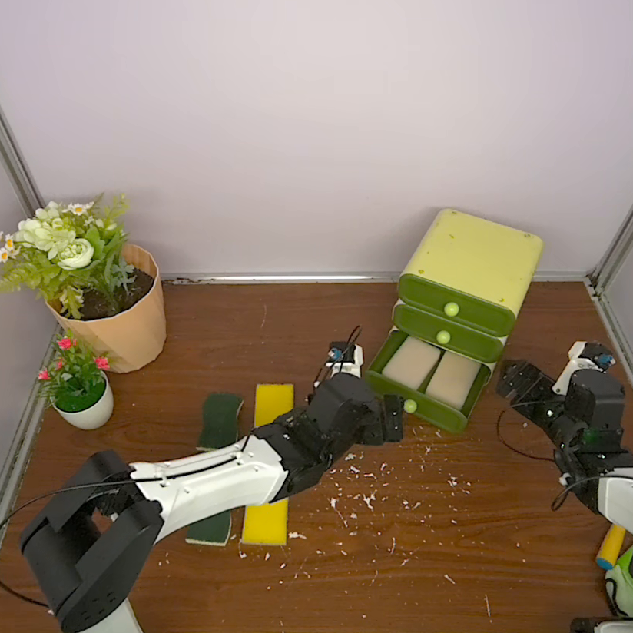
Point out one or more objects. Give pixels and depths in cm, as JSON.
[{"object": "top green drawer", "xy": [444, 300], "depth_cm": 92.5}, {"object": "middle green drawer", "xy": [419, 322], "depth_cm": 97.4}, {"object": "pink flowers small plant", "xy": [77, 379], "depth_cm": 95.5}, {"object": "white flowers green plant", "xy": [74, 254], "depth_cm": 84.3}, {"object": "small white flower pot", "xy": [96, 415], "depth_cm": 94.9}]
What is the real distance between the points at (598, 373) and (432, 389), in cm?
34.8
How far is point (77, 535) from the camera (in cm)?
48.9
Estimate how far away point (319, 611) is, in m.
0.81
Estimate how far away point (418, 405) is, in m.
0.98
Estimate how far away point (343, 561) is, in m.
0.85
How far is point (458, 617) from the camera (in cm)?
80.5
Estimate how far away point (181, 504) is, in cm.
50.0
